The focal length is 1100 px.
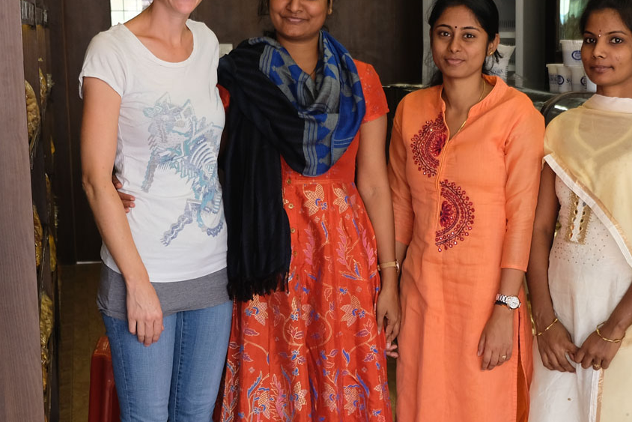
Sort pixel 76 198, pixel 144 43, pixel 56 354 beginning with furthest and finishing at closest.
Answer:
pixel 76 198
pixel 56 354
pixel 144 43

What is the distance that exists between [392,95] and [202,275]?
9.65ft

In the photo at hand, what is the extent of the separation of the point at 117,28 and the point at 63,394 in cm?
255

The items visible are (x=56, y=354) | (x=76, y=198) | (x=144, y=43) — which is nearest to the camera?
(x=144, y=43)

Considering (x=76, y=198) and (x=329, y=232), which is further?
(x=76, y=198)

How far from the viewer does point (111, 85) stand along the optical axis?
2262 mm

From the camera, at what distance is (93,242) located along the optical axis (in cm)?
702

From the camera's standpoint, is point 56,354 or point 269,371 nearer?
point 269,371

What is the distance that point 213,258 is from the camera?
245 cm

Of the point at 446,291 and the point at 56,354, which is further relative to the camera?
the point at 56,354

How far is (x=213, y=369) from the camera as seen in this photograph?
8.31 feet

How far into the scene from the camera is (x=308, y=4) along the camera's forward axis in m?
2.48

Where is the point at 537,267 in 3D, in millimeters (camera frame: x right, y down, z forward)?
(509, 129, 2512)

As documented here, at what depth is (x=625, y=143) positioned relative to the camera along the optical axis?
230 cm

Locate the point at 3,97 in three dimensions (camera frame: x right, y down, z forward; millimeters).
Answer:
(-660, -239, 2396)

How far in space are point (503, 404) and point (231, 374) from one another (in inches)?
25.6

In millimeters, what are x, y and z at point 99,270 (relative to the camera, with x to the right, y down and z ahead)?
(-1339, 375, 6976)

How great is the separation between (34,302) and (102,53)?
1.95 ft

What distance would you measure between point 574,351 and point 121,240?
1.01m

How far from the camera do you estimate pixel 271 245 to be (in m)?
2.44

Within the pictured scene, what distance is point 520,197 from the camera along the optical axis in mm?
2477

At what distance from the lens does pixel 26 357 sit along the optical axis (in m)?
2.47

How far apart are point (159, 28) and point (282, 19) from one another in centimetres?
29
